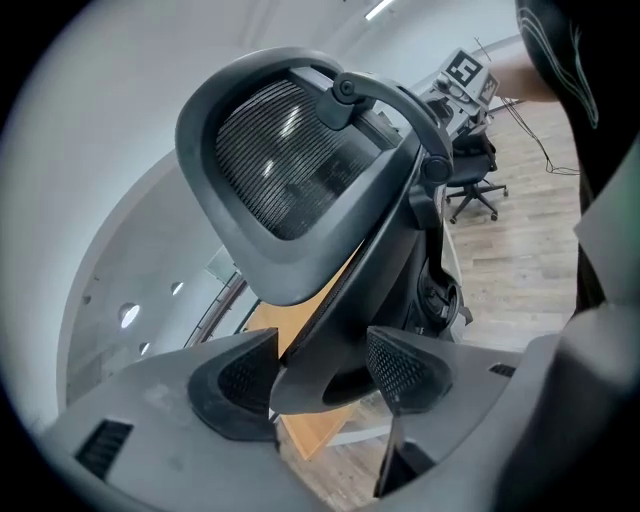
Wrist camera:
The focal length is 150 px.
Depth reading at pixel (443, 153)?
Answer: 21.3 cm or so.
